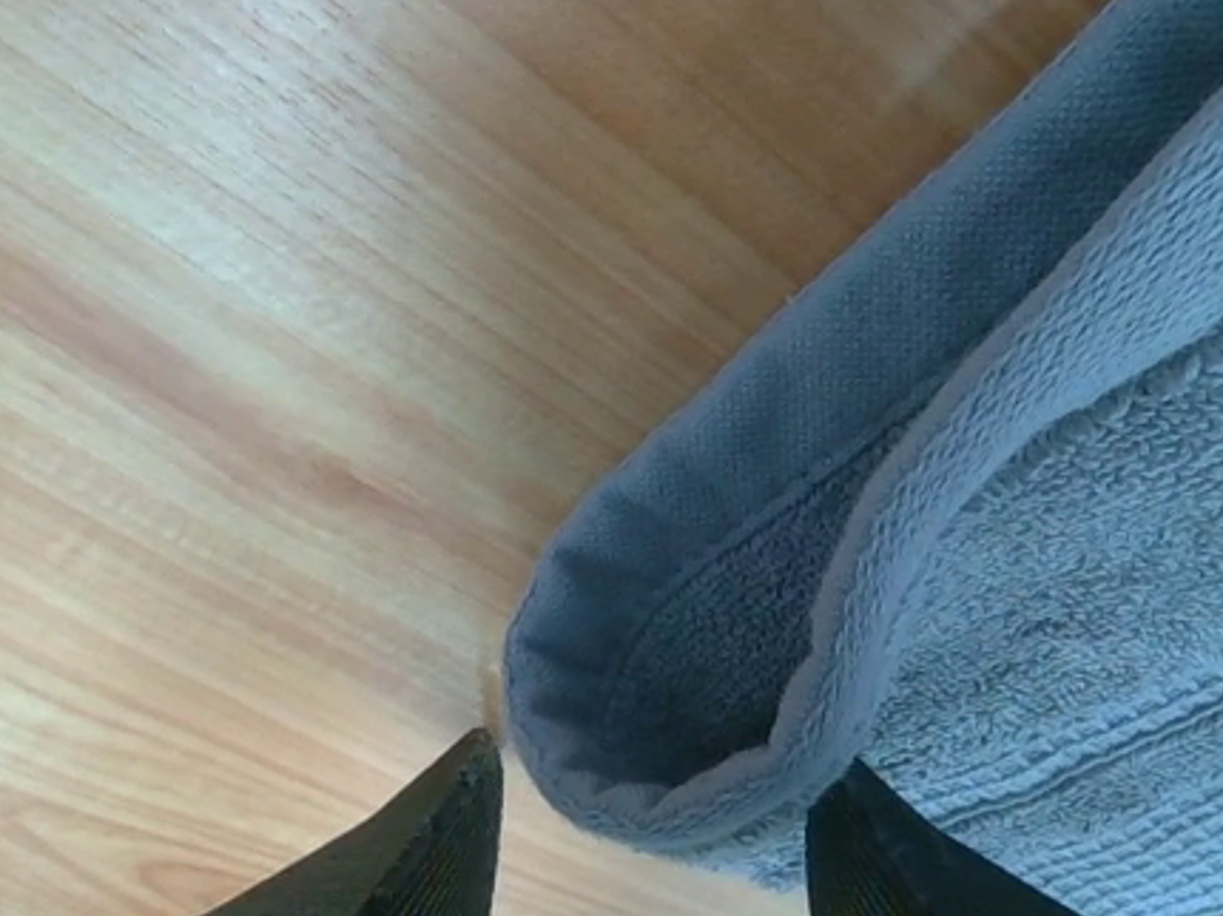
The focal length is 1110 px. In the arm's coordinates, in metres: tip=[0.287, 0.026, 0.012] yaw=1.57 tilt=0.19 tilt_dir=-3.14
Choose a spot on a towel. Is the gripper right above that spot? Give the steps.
Towel: at (1116, 510)
Where the gripper would land: (651, 743)
Offset right in the image ≈ 0.049 m
Offset up in the image ≈ 0.046 m
Image right, in the arm's axes = (cos(yaw), sin(yaw)) = (cos(1.57), sin(1.57)) = (0.001, 1.000)
Image up, in the arm's axes = (-sin(yaw), cos(yaw)) = (-1.000, 0.001)
Move = offset right × image right + offset up × image up = 0.049 × (0.001, 1.000) + 0.046 × (-1.000, 0.001) = (-0.046, 0.049) m
Target = tip + move = (0.287, 0.026) + (-0.046, 0.049) = (0.241, 0.075) m
Distance to move = √((-0.046)² + 0.049²) = 0.067 m
Lined up (within 0.02 m)? 0.067 ≥ 0.02, so no
